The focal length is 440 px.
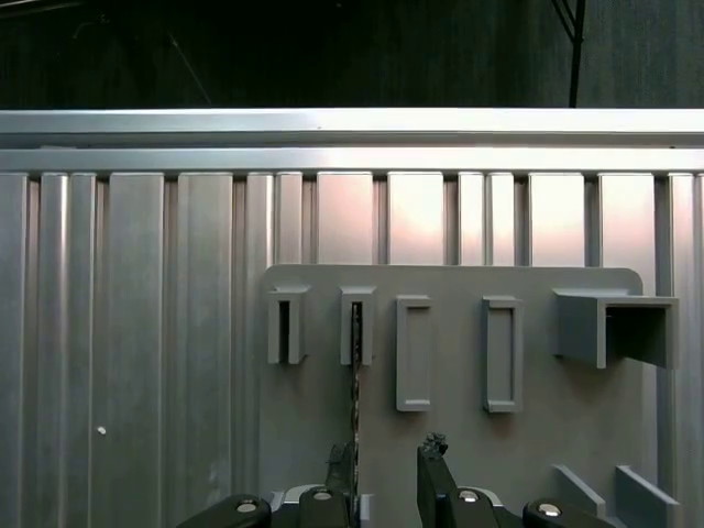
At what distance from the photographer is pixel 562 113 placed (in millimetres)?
245

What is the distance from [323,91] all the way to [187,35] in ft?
1.22

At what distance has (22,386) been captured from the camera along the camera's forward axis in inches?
9.58

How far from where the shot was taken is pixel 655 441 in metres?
0.24

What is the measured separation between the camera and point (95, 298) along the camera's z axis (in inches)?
9.67

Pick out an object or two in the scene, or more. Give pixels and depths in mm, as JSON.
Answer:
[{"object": "slotted grey block", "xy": [358, 323], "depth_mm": 218}, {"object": "grey fixture plate", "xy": [550, 441], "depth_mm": 235}]

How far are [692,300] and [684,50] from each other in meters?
1.21

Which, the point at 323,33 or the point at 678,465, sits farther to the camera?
the point at 323,33

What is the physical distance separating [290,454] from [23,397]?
155mm

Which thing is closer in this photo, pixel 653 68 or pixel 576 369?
pixel 576 369

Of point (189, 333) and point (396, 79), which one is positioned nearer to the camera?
point (189, 333)

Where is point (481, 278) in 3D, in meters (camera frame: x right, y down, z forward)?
(0.071, 0.005, 0.237)

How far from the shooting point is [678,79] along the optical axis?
108.1 centimetres

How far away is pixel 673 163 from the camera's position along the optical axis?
0.800 ft

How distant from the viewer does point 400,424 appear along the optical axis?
236mm

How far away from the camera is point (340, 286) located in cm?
23.7

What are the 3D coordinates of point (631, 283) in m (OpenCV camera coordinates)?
(0.155, 0.007, 0.238)

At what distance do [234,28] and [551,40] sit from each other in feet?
2.59
